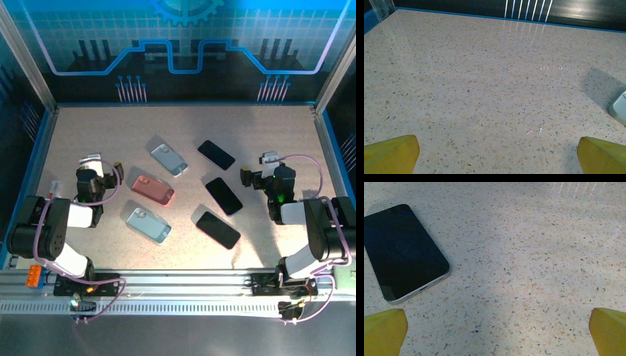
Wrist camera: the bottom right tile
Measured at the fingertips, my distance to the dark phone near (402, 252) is 16 cm.
